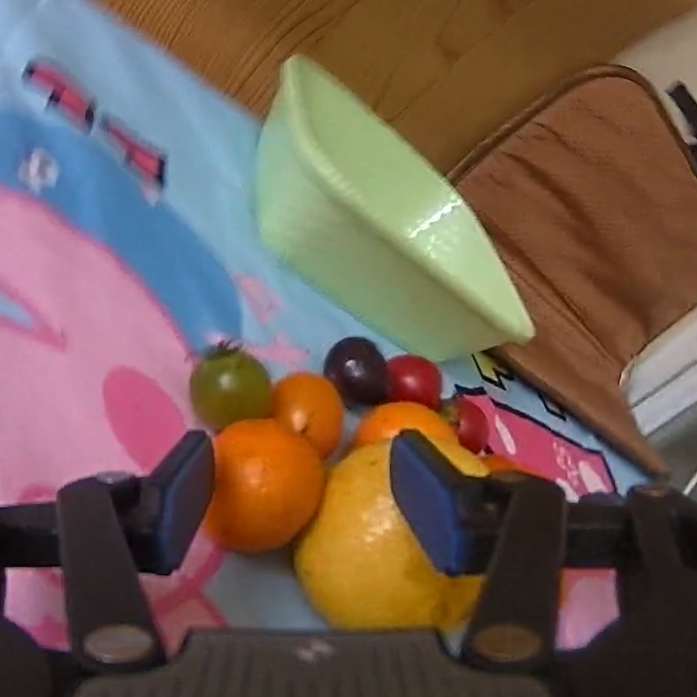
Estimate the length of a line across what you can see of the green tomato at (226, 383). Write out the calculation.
True size ≈ 2.5 cm
Opposite edges: (190, 395), (268, 370)
Size in the image = √((268 - 190)² + (395 - 370)²) = 82 px
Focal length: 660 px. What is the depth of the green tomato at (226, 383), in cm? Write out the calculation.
Distance from the camera = focal length × true size / size in the image = 660 × 2.5 / 82 = 20.1 cm
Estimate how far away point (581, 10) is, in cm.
43.7
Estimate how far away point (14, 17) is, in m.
0.276
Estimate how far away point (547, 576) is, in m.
0.074
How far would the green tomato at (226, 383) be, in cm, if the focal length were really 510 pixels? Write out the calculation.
Distance from the camera = focal length × true size / size in the image = 510 × 2.5 / 82 = 15.5 cm
